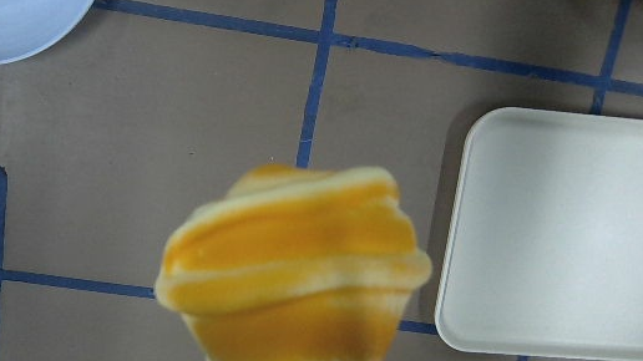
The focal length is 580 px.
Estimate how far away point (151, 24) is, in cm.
45.7
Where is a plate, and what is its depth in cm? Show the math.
Pixel: (543, 274)
Edge pixels: (539, 355), (553, 112)
Span in pixels = √((553 - 539)² + (355 - 112)²) = 243 px
Actual span ≈ 22.2 cm
Depth = focal length × actual span / span in pixels = 580 × 22.2 / 243 = 53.0 cm
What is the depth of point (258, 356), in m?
0.14
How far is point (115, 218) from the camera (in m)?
0.49
